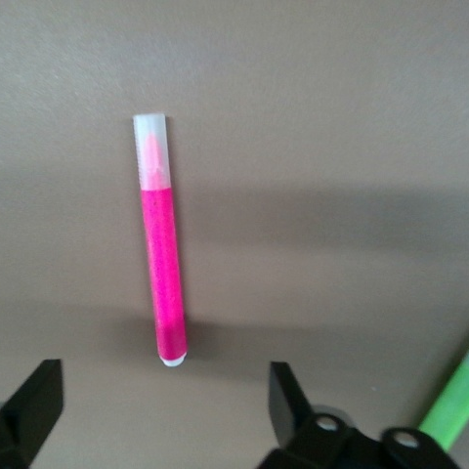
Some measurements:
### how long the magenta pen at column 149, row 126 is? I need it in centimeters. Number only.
13.4

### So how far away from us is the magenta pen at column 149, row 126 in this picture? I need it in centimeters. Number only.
18.4

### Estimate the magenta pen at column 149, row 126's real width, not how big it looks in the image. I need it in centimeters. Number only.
1.6

